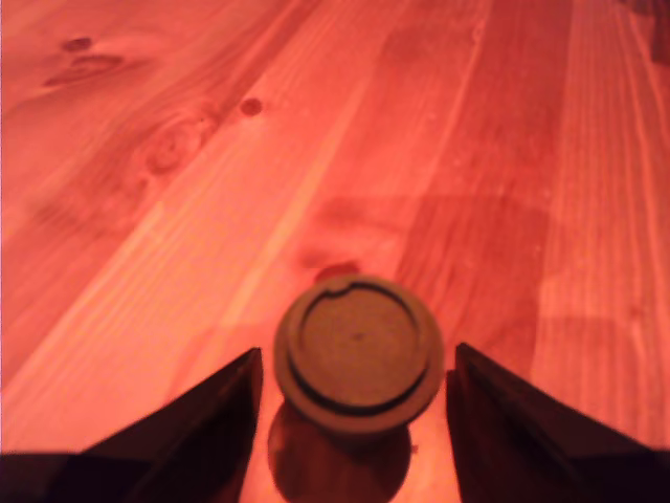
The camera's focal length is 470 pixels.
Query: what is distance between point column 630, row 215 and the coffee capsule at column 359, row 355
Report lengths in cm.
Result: 13.6 centimetres
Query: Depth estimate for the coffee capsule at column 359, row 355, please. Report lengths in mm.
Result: 94 millimetres
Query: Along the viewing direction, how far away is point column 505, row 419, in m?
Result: 0.093 metres
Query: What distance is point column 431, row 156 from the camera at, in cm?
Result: 19.4 centimetres
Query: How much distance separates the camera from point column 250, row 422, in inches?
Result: 4.5 inches
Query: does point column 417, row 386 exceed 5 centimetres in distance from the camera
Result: yes
